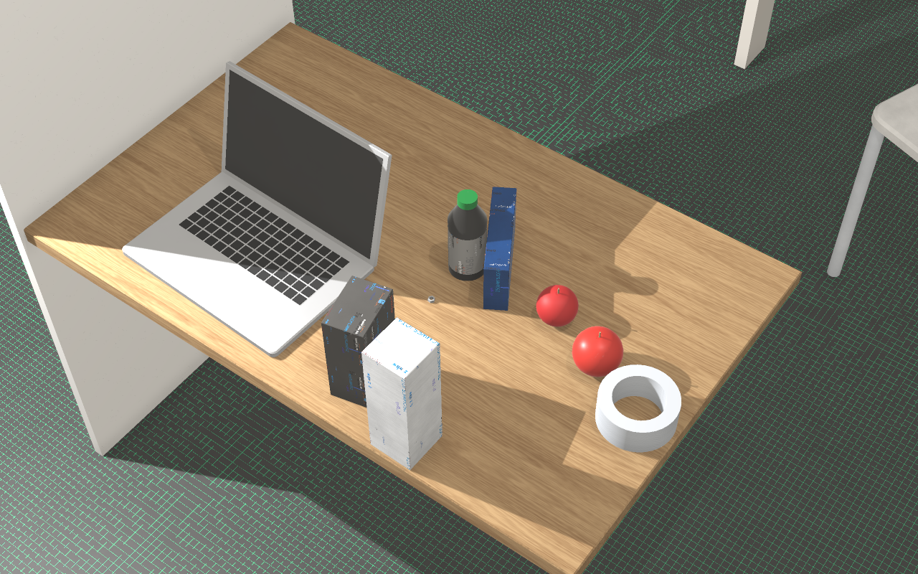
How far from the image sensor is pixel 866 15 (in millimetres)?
3474

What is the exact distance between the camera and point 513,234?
6.607ft

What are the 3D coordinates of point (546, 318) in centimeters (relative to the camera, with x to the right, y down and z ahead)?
(12.8, 4.6, 195.2)

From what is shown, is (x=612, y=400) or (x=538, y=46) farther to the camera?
(x=538, y=46)

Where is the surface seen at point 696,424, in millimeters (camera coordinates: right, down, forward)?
(471, 272, 2639)

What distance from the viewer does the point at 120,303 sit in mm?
2418

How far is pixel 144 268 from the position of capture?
6.745 ft

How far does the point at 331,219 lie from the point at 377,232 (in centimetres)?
9.4

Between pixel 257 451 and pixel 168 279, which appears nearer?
pixel 168 279

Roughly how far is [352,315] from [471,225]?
26.7 cm

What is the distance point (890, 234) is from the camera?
2969mm

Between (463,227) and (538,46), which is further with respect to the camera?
(538,46)

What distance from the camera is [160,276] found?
2036 mm

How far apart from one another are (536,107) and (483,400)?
1.486m

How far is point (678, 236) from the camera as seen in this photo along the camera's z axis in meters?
2.099

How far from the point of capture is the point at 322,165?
6.620ft

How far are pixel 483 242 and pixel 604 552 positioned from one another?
2.497 feet
